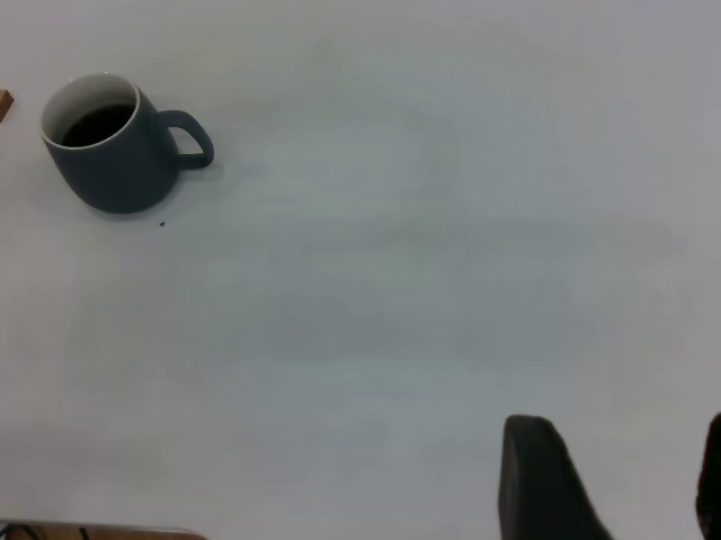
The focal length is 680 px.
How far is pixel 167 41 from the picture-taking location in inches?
27.87

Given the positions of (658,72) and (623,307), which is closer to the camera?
(623,307)

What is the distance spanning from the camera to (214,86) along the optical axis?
67.2 cm

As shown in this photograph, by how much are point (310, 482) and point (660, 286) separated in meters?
0.303

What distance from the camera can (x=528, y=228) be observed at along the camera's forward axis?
0.566 metres

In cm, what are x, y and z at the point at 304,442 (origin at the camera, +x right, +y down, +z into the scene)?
(-3.5, 11.9, 48.8)

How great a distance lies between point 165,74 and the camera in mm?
683

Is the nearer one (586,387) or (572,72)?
(586,387)

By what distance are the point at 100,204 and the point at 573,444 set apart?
423mm

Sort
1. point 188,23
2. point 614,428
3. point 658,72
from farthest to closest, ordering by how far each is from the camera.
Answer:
point 188,23
point 658,72
point 614,428

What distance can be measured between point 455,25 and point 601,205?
0.249 meters

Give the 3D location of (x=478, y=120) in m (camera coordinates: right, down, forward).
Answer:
(0.113, -0.142, 0.627)

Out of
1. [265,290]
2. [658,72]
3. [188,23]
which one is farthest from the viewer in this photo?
[188,23]

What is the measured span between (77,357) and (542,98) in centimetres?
46.1

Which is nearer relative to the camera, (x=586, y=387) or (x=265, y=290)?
(x=586, y=387)

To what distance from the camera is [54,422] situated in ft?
1.668

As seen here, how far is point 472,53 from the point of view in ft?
2.202

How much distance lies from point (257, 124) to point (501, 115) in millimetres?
226

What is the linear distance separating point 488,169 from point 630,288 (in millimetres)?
156

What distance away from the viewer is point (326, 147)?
624 mm

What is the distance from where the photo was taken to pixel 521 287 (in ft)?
1.770

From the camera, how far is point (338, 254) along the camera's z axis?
0.565 metres

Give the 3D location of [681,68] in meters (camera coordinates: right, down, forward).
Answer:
(0.304, -0.194, 0.644)
